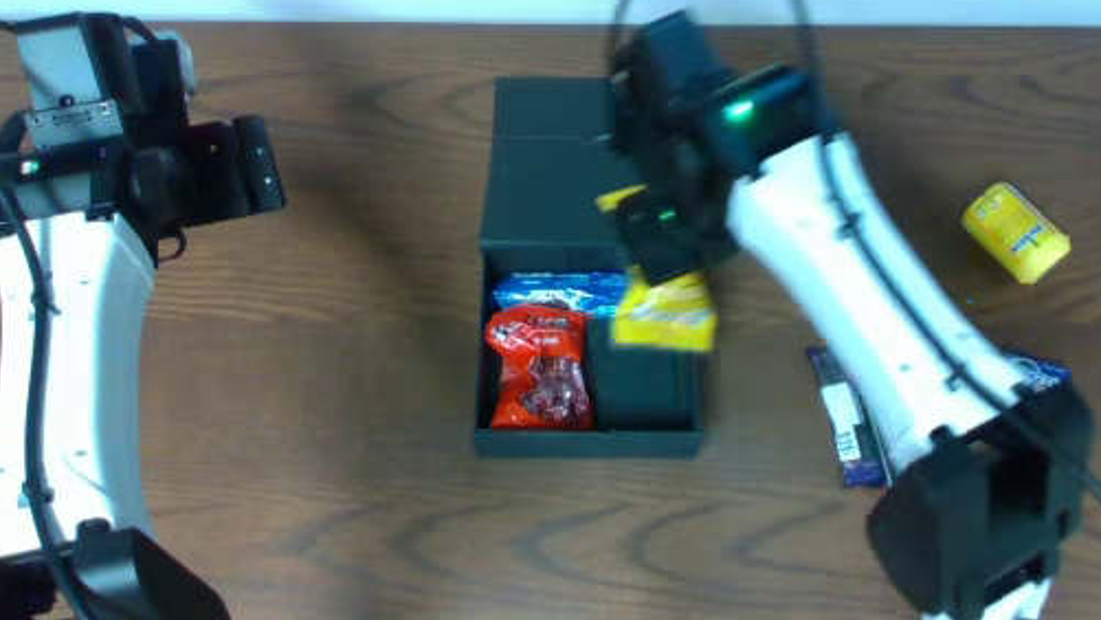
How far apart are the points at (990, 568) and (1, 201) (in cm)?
53.5
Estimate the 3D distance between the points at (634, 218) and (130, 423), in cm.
36.7
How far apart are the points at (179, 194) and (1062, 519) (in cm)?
55.3
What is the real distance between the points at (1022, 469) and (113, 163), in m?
0.50
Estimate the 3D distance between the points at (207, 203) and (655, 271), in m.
0.32
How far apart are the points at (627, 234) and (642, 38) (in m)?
0.15
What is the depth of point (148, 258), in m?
0.54
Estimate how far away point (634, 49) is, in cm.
62.6
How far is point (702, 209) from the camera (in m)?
0.63
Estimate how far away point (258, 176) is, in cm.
71.3
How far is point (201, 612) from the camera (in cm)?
46.9
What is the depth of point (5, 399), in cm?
45.2
